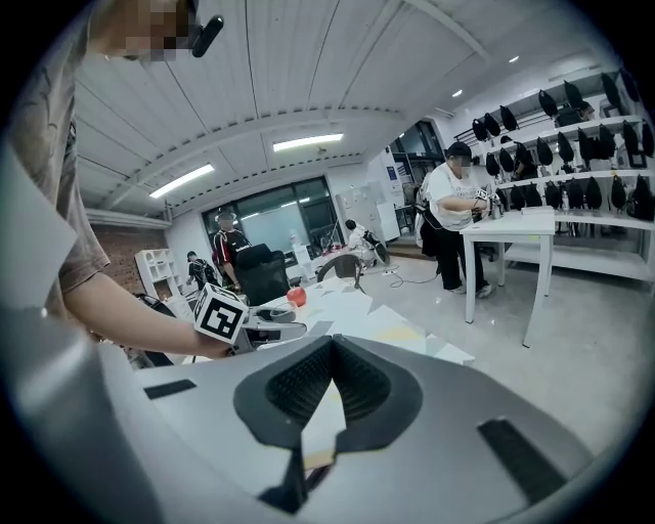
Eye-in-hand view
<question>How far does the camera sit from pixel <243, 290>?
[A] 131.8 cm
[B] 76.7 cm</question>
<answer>A</answer>
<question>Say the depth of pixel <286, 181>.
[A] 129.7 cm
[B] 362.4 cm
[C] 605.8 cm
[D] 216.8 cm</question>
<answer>B</answer>
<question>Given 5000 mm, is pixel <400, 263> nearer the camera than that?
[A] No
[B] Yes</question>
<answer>B</answer>
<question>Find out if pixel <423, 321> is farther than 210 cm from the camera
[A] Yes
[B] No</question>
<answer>B</answer>
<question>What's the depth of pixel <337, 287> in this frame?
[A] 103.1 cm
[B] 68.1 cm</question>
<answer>B</answer>
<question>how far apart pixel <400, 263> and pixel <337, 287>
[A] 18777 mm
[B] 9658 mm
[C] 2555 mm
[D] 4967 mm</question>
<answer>C</answer>
